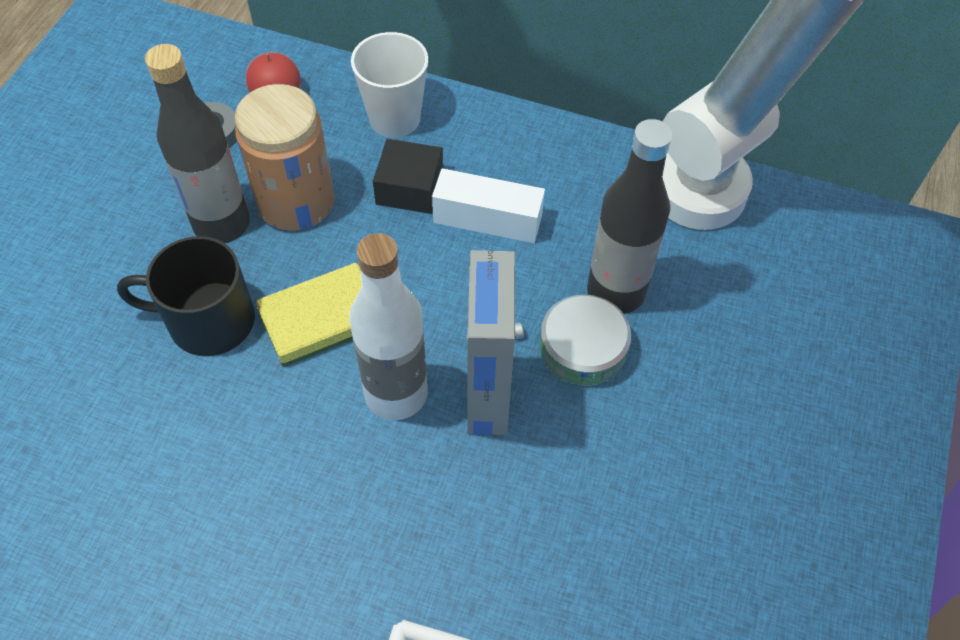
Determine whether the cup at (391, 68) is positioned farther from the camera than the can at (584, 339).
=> yes
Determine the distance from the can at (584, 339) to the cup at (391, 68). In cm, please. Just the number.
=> 39.0
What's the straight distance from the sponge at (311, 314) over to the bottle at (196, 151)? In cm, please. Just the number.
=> 18.3
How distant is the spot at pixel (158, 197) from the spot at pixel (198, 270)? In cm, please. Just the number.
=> 13.5
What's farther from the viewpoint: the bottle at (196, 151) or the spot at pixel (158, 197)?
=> spot at pixel (158, 197)
